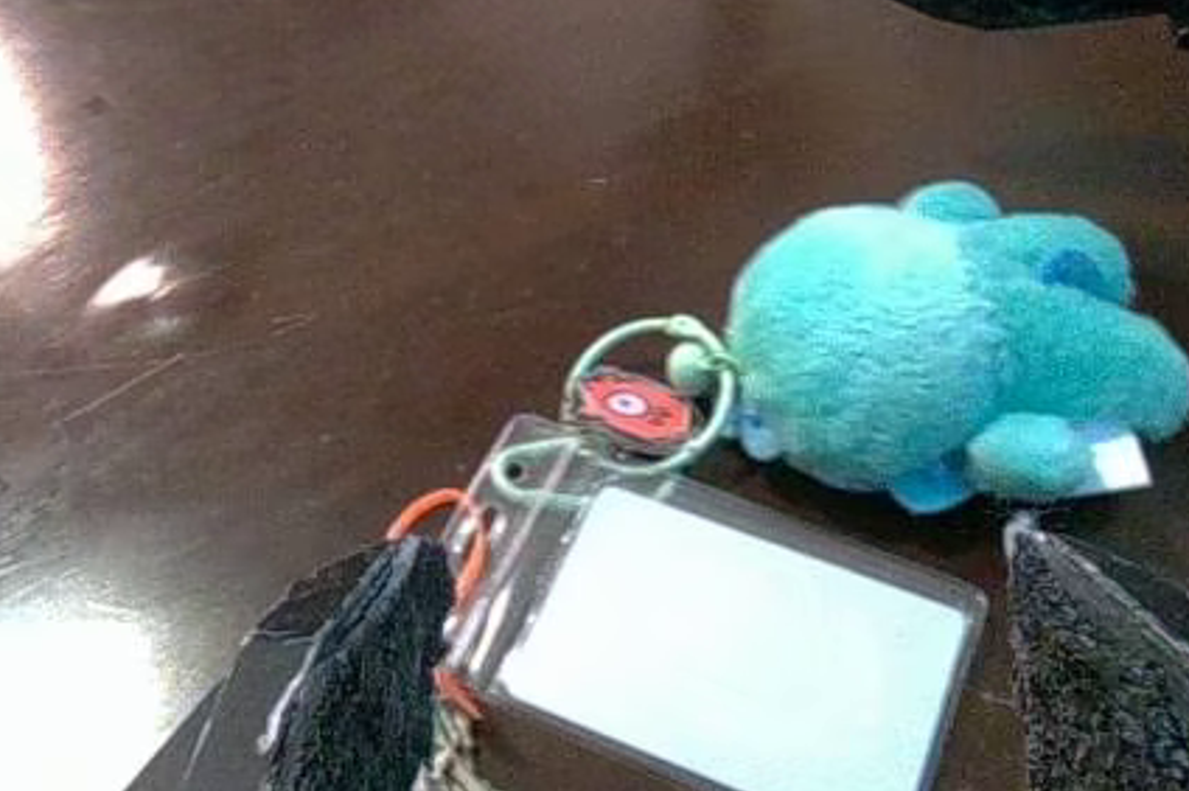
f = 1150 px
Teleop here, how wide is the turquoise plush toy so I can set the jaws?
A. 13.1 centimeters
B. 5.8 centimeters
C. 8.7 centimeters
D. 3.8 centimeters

C.

